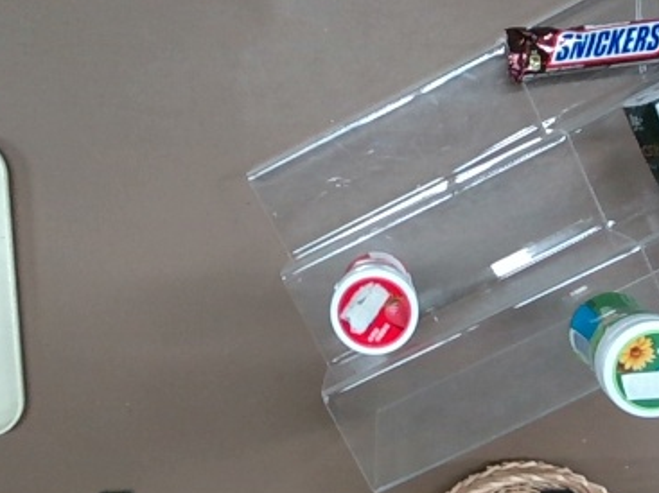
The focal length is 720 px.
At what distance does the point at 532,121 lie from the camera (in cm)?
54.6

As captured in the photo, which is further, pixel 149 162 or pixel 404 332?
pixel 149 162

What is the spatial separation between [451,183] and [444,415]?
18.2 cm

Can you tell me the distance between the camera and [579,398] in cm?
55.9

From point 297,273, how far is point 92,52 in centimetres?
23.4

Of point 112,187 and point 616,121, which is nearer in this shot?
point 616,121

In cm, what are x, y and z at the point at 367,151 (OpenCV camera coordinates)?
(3.0, -7.5, 56.1)

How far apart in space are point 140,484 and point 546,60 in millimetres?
484

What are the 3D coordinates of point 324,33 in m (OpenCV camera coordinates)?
(-0.004, -0.166, 0.555)

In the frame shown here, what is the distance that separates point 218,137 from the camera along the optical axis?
0.575 m

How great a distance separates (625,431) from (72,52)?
1.779 ft

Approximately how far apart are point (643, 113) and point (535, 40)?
107mm

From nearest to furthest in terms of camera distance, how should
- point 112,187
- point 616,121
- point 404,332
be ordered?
1. point 404,332
2. point 616,121
3. point 112,187

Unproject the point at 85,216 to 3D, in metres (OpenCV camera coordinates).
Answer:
(-0.197, -0.025, 0.599)

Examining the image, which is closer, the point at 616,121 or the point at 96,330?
the point at 616,121

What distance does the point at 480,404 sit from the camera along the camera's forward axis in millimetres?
549

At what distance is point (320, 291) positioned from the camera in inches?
22.71

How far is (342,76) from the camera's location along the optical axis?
557mm

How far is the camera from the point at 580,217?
554mm

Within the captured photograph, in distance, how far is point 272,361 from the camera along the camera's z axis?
1.977 ft

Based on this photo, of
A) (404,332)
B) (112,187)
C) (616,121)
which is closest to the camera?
(404,332)

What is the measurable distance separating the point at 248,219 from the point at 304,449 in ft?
0.665

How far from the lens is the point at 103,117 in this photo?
0.584 meters
